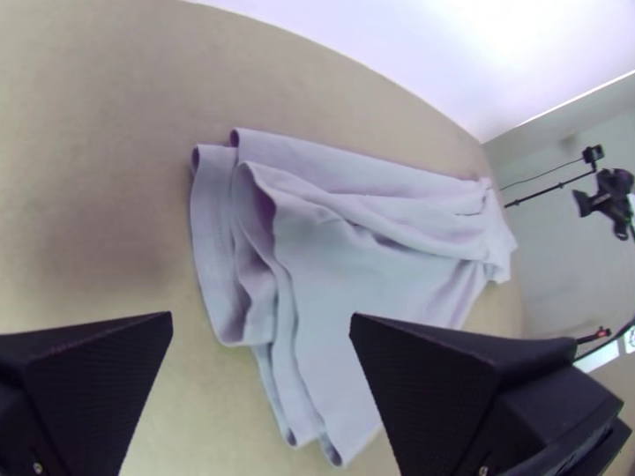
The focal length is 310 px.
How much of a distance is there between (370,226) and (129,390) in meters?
0.180

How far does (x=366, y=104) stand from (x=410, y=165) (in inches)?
3.50

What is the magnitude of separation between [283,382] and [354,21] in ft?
1.235

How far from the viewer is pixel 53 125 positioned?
101mm

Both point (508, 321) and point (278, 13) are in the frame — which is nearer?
point (278, 13)

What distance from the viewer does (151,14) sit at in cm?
15.5

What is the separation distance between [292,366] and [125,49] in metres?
0.222

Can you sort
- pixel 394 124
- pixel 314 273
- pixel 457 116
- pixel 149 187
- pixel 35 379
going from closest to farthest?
1. pixel 35 379
2. pixel 149 187
3. pixel 314 273
4. pixel 394 124
5. pixel 457 116

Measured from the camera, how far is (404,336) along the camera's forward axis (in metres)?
0.077

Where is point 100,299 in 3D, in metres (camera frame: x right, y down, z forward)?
(-0.092, 0.027, 0.105)

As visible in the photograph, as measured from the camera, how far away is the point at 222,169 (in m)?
0.154

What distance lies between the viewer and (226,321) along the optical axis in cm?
14.3

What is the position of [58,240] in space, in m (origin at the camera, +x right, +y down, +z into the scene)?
(-0.110, 0.001, 0.097)

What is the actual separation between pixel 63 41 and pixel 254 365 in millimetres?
228

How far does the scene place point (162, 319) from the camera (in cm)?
8.9

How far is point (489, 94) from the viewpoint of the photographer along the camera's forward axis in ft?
1.981

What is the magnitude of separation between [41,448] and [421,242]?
0.263m

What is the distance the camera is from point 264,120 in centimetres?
20.1

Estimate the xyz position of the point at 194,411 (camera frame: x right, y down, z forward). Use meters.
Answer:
(-0.056, 0.085, 0.121)

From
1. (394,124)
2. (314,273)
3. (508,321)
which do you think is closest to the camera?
(314,273)

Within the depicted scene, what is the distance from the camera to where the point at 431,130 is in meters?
0.470

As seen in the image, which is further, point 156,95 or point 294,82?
point 294,82
